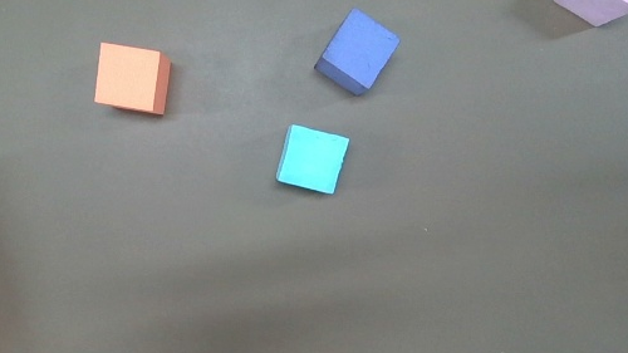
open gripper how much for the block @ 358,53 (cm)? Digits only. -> 5.9
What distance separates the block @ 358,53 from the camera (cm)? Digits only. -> 48.1
